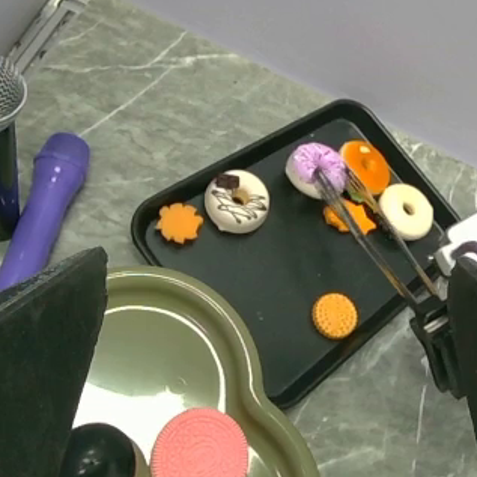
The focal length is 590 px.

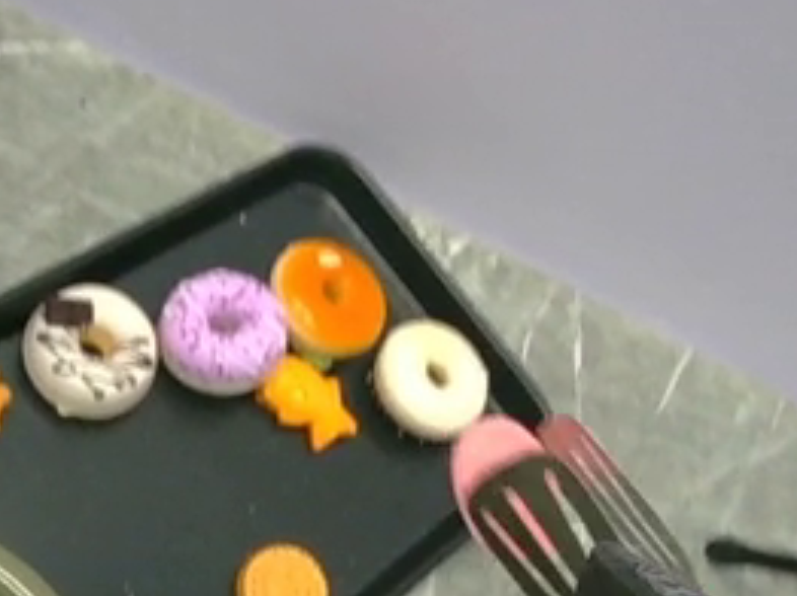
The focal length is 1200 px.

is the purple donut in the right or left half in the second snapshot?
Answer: left
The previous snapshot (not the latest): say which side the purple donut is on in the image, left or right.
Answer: right
